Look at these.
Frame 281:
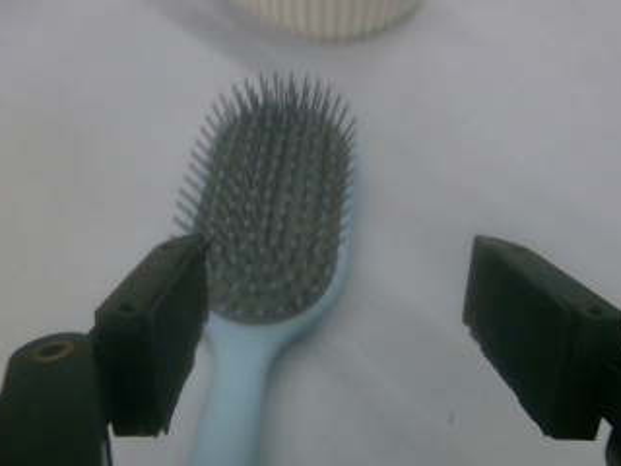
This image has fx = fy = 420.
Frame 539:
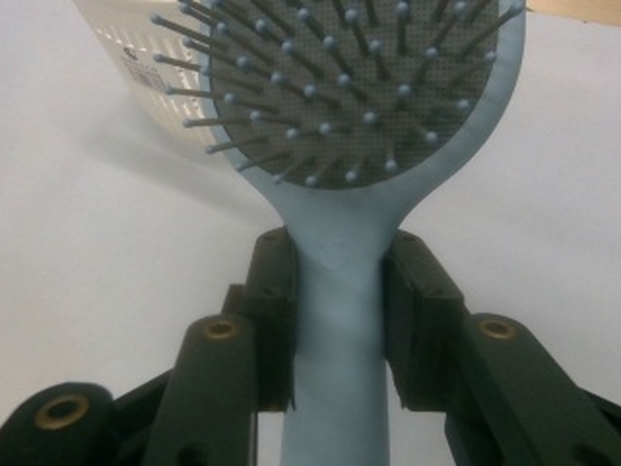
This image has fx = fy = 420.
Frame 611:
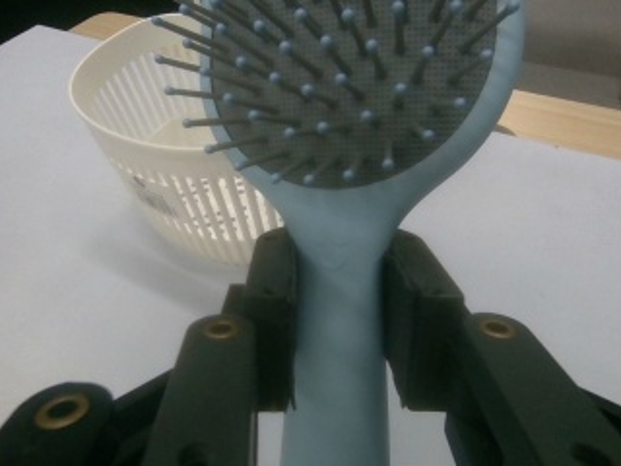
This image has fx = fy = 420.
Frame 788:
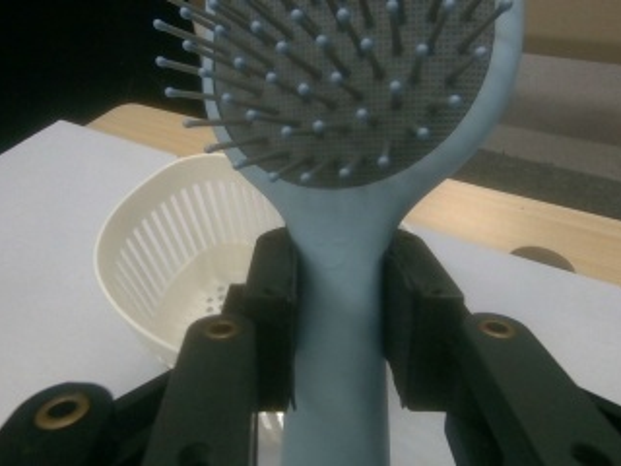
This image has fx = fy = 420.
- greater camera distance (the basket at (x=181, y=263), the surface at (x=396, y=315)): The basket at (x=181, y=263).
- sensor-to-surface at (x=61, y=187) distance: 16.5 in.
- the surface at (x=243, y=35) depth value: 3.2 in.
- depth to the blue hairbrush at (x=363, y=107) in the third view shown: 3.2 in.
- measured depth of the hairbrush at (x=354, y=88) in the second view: 3.1 in.
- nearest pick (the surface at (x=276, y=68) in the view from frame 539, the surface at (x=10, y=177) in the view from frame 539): The surface at (x=276, y=68) in the view from frame 539.
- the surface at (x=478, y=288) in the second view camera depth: 7.9 in.
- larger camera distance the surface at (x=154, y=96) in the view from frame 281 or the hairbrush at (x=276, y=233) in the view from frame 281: The surface at (x=154, y=96) in the view from frame 281.
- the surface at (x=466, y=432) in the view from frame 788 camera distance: 2.8 in.
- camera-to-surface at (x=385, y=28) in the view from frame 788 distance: 3.0 in.
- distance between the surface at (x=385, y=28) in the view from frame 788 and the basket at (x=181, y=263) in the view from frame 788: 9.0 in.
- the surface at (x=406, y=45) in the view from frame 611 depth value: 3.1 in.
